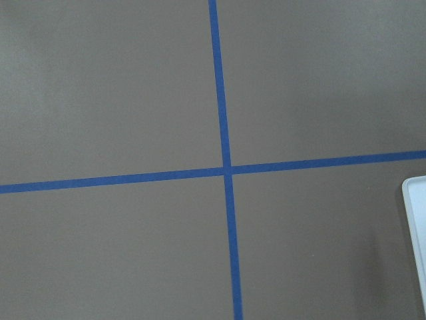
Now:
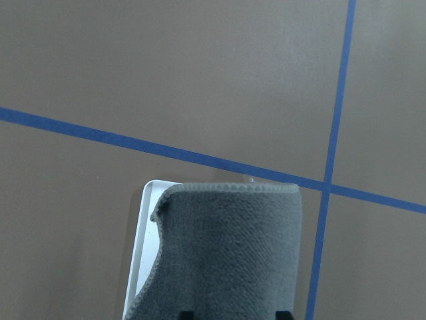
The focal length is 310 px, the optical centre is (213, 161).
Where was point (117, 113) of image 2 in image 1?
[366, 140]
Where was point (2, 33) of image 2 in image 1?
[283, 114]
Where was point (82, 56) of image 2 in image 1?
[331, 110]
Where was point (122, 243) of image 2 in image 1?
[401, 229]
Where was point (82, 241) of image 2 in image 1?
[375, 233]
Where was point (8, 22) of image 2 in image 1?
[284, 106]
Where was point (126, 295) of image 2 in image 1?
[417, 264]
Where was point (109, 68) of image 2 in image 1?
[350, 112]
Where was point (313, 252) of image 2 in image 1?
out of view
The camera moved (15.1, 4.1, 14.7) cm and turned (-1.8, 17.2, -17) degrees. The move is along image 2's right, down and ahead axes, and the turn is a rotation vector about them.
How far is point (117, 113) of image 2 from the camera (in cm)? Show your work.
In image 1: (366, 140)
Lens distortion: small
Corrected for the turn = (366, 140) rotated by (1.8, -17.2, 17) degrees = (265, 161)
Disparity in x = 265 - 117 = 148 px
Pixels from centre = 265 - 213 = 52 px
Depth = (focal length * move right - pixels from centre * move ahead) / disparity = (310 * 15.1 - 52 * 14.7) / 148 = (4681 - 764.4) / 148 = 3916.6 / 148 = 26.5 cm
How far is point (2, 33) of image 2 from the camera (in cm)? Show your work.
In image 1: (283, 114)
Lens distortion: small
Corrected for the turn = (283, 114) rotated by (1.8, -17.2, 17) degrees = (202, 114)
Disparity in x = 202 - 2 = 200 px
Pixels from centre = 202 - 213 = -11 px
Depth = (focal length * move right - pixels from centre * move ahead) / disparity = (310 * 15.1 - (-11) * 14.7) / 200 = (4681 - (-161.7)) / 200 = 4842.7 / 200 = 24.2 cm
